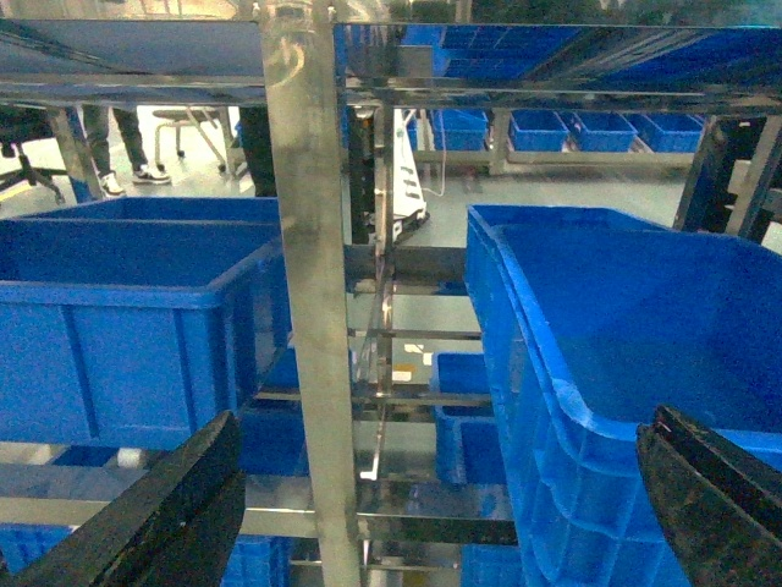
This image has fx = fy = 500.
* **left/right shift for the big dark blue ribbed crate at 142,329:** Left by 24 centimeters
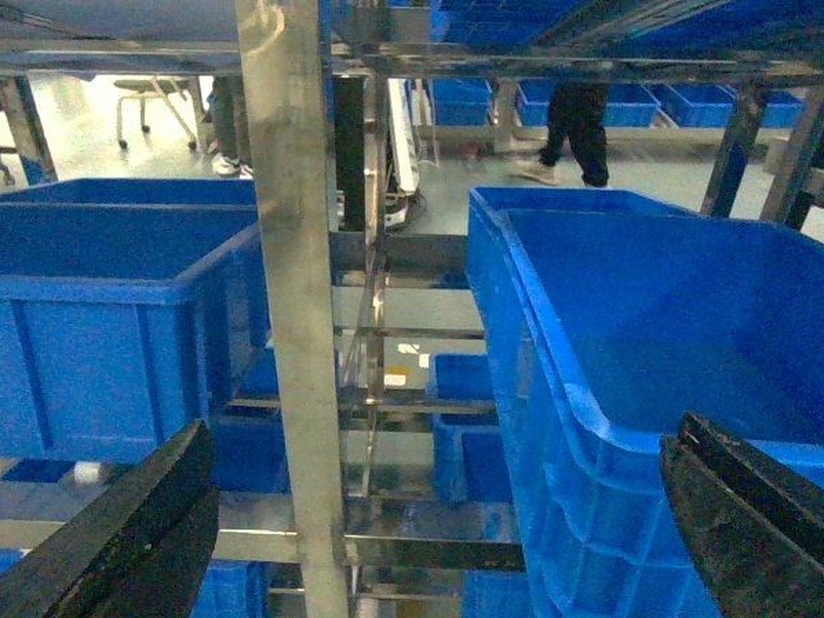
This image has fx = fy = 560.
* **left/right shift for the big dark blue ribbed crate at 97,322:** Left by 25 centimeters
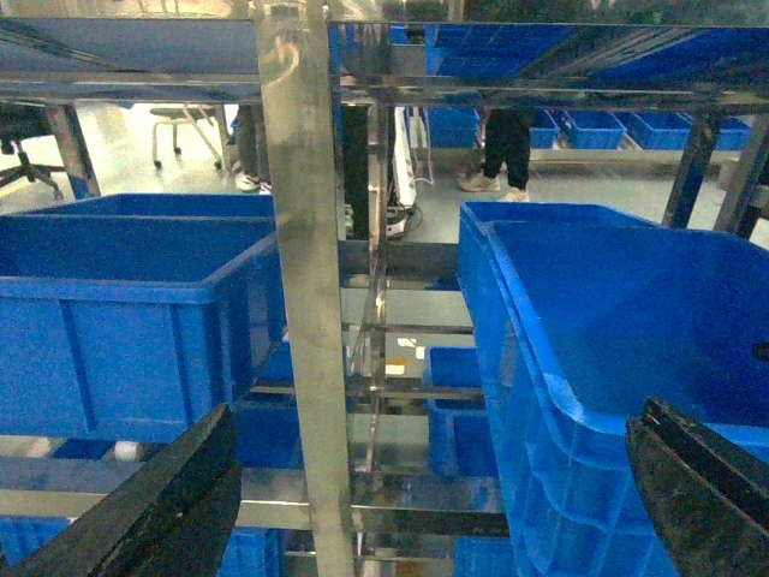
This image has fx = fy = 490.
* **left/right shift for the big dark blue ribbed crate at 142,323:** Left by 24 centimeters
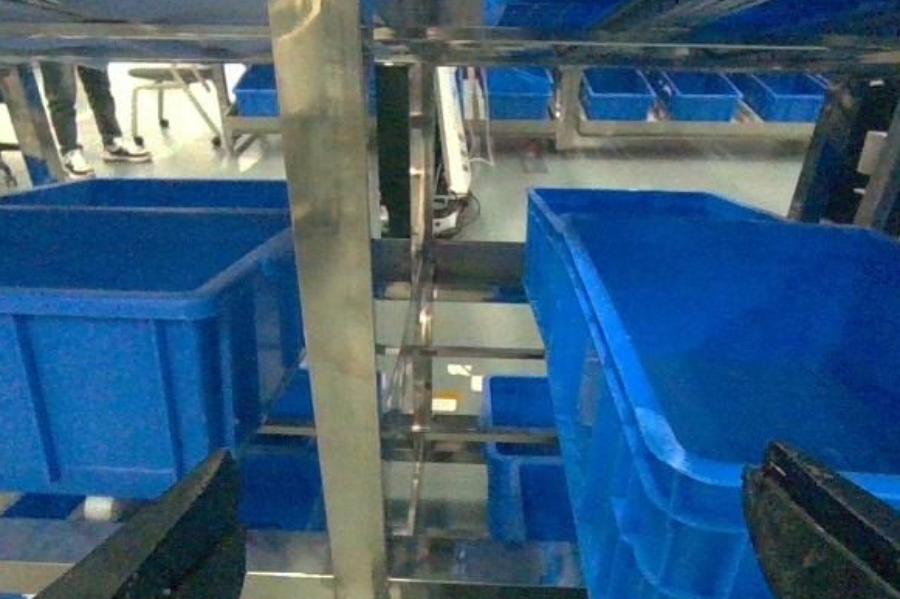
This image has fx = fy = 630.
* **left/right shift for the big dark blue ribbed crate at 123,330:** Left by 23 centimeters
